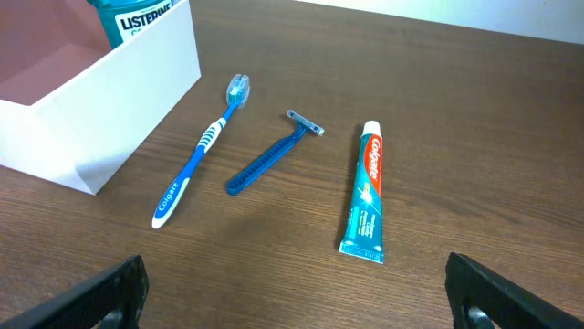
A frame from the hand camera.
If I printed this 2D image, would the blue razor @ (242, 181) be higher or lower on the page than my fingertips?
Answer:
higher
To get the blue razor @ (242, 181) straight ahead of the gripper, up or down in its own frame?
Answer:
down
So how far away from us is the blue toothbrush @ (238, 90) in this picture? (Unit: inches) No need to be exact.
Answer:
approximately 13 inches
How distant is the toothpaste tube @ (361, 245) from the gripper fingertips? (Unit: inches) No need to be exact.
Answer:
approximately 6 inches
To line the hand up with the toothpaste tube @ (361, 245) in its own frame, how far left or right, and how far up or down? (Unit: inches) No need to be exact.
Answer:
right: 2 inches; down: 3 inches
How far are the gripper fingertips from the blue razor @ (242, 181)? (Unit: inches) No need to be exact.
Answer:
approximately 7 inches
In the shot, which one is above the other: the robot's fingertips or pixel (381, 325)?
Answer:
the robot's fingertips
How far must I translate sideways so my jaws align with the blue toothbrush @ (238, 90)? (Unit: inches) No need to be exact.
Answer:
left: 2 inches
